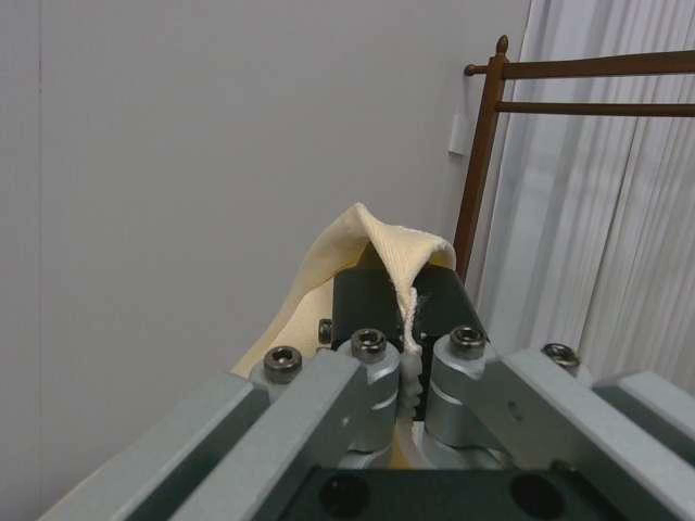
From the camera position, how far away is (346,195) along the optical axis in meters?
0.778

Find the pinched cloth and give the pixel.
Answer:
(393,256)
